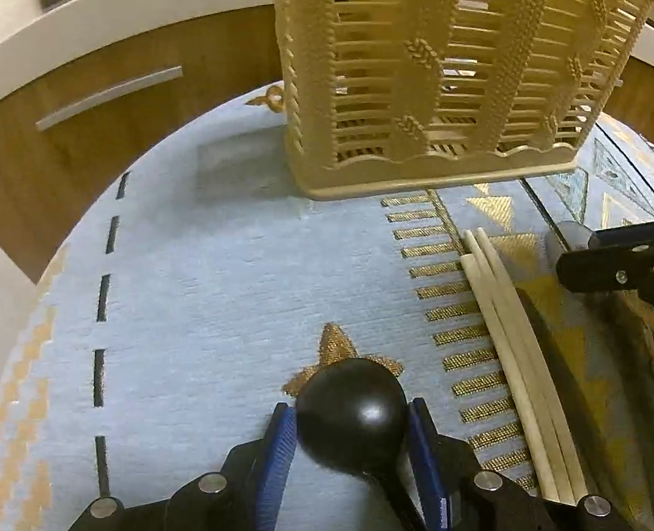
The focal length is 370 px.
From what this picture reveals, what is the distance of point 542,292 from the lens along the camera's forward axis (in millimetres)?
153

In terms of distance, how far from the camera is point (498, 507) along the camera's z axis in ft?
0.197

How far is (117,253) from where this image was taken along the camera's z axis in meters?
0.177

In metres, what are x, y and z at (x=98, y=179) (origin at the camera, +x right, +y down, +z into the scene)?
(-0.231, -0.096, 0.320)

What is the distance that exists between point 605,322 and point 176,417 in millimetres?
197

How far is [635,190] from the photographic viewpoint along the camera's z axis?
0.654 feet

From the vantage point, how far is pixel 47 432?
0.399ft

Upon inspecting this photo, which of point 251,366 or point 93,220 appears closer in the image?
point 251,366

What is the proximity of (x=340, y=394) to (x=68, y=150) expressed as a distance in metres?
0.341

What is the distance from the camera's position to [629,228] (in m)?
0.138

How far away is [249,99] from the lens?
25.5cm

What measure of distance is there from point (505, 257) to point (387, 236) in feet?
0.192

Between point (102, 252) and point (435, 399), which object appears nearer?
point (435, 399)

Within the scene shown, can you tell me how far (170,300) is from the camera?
0.158 meters

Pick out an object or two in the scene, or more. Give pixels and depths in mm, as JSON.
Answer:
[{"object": "black spoon", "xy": [352, 415], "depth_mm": 111}, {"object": "beige slatted utensil basket", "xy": [443, 42], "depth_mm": 124}]

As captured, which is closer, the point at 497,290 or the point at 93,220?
the point at 497,290

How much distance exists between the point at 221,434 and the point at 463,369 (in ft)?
0.317

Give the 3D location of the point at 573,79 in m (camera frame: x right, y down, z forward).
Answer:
(0.122, -0.102, 0.142)
